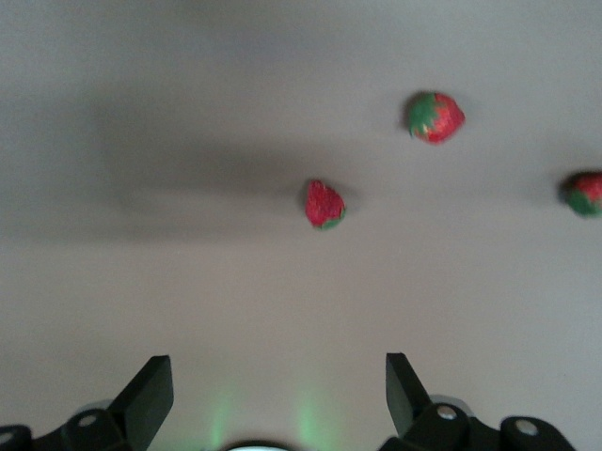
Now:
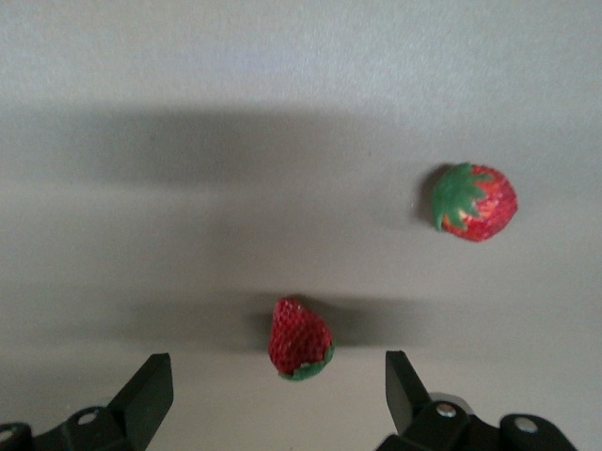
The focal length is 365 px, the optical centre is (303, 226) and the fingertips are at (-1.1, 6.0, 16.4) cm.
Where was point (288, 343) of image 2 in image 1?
[318, 209]
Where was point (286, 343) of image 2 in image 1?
[317, 209]
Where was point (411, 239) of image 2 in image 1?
[396, 142]
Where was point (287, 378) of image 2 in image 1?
[318, 229]
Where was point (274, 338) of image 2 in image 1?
[309, 204]
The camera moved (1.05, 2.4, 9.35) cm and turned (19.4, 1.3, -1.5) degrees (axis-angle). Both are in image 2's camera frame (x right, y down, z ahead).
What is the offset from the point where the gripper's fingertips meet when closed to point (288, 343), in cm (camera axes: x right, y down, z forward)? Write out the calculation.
In image 1: (318, 209)
Lens distortion: small
With the camera's turn undone = (318, 209) rotated by (-19.4, -1.3, 1.5) degrees = (309, 336)
Shift in x = 309 - 288 = 21 px
Pixels from centre = 309 - 303 = 6 px
Depth = (focal length * move right - pixels from centre * move ahead) / shift = (365 * 1.05 - 6 * 9.35) / 21 = (383.25 - 56.1) / 21 = 327.15 / 21 = 15.6 cm
Right of the camera = (x - centre x) * depth / focal length = (288 - 303) * 15.6 / 365 = -0.6 cm
Down from the camera = (y - centre y) * depth / focal length = (343 - 226) * 15.6 / 365 = 5.0 cm
Offset = (right, down, depth) - fingertips = (-0.6, 5.0, 15.6) - (-1.1, 6.0, 16.4) = (0.5, -1.0, -0.8) cm
Between the fingers? maybe
